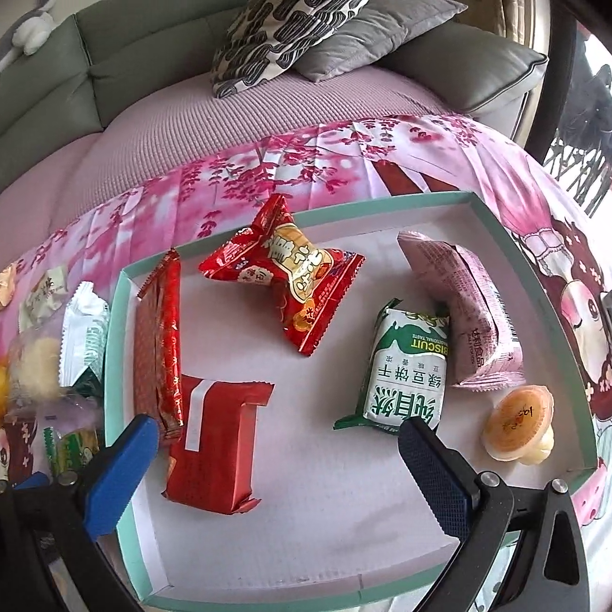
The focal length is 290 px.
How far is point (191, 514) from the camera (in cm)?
14.3
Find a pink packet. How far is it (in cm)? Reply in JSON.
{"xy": [486, 349], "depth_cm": 11.6}
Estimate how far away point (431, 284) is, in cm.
15.1
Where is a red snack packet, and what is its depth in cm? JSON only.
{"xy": [269, 253], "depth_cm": 15.2}
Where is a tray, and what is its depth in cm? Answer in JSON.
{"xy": [342, 530], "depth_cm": 12.8}
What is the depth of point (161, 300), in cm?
16.9
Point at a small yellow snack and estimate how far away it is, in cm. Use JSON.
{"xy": [507, 423], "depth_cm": 11.6}
